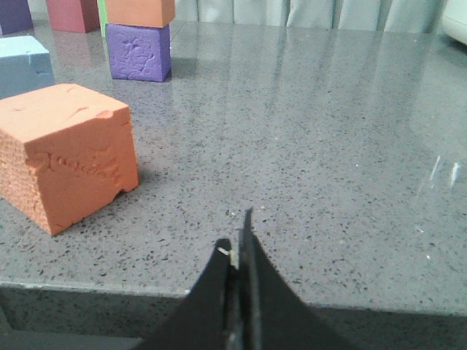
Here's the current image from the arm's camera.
nearer jaws the orange cube seen at x=68, y=158 vs the pebbly block seen at x=139, y=49	orange cube
